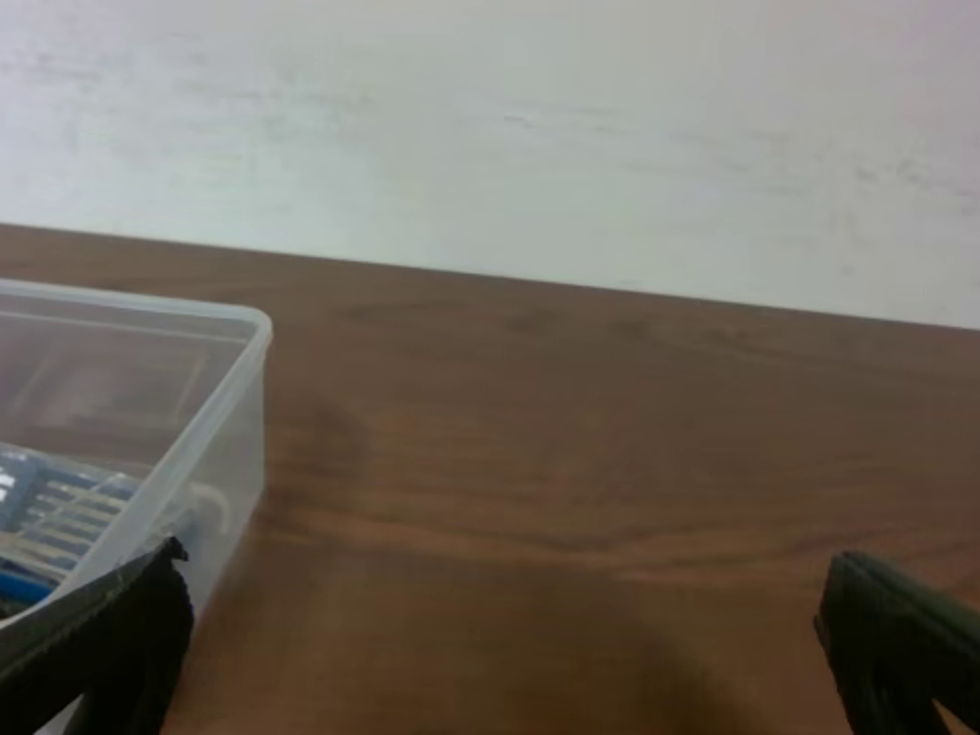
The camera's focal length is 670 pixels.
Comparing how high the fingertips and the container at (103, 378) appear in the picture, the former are lower.
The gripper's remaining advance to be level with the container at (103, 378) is 228 mm.
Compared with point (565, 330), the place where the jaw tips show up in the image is lower.
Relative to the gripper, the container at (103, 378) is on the left.
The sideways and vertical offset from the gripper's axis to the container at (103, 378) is 202 mm left and 74 mm down.
